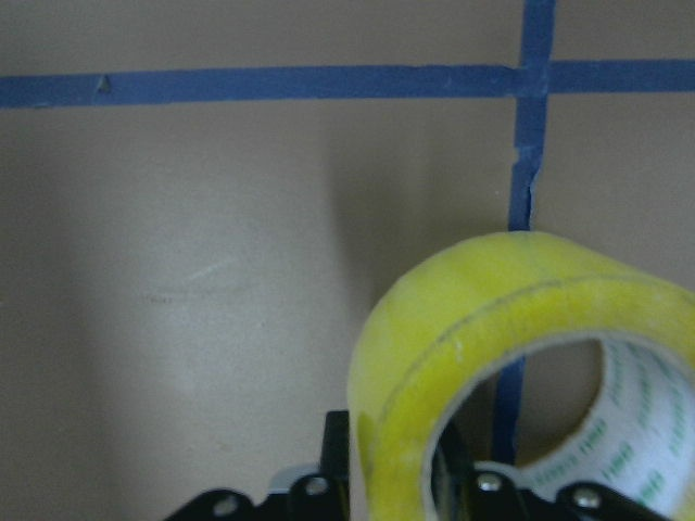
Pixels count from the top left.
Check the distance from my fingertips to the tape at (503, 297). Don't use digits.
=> six centimetres
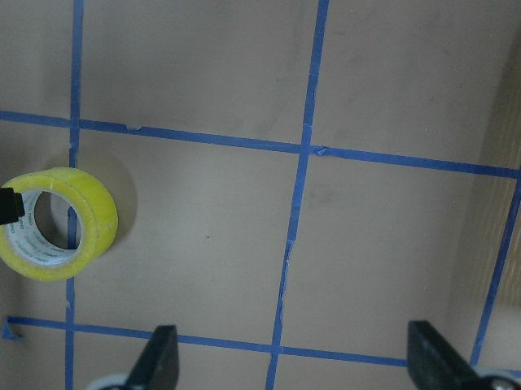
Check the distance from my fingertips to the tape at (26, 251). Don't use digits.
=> thirty-four centimetres
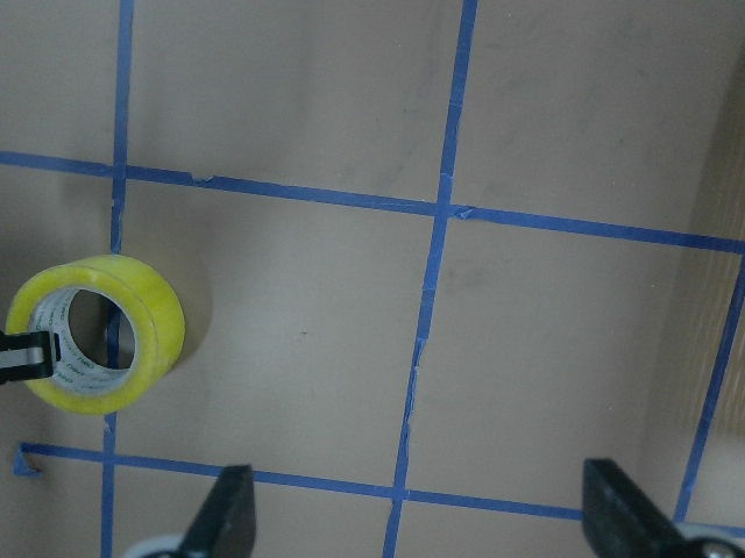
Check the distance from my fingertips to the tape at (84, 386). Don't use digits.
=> thirty-four centimetres
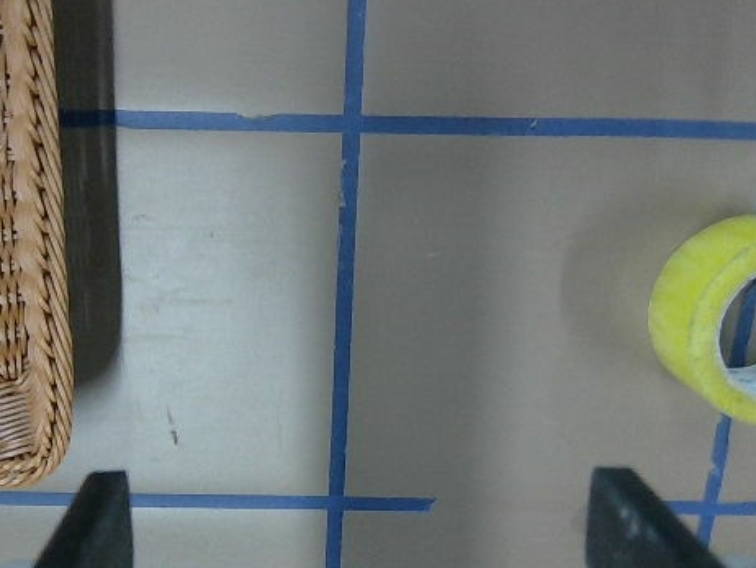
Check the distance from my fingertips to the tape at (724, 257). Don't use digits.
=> thirty-three centimetres
